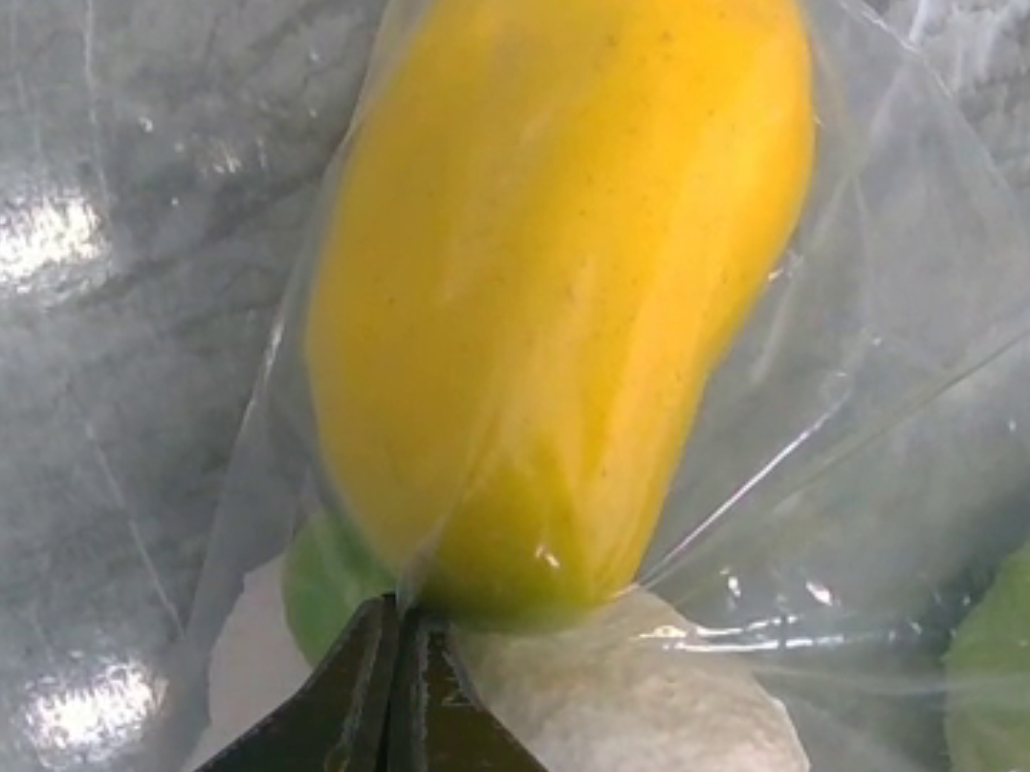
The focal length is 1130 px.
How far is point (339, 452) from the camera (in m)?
0.147
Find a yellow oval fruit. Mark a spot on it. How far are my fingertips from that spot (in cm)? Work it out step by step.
Where the fingertips would meet: at (407, 631), depth ~ 14.9 cm
Yellow oval fruit: at (580, 167), depth ~ 13.8 cm
Forward = object depth - fingertip depth = 13.8 - 14.9 = -1.1 cm
Right of the fingertips ~ 2.2 cm
Down from the fingertips ~ -5.8 cm
Distance = sqrt(forward**2 + right**2 + down**2) = sqrt((-1.1)**2 + 2.2**2 + (-5.8)**2) = 6.3 cm
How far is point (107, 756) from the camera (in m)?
0.212
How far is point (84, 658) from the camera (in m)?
0.207
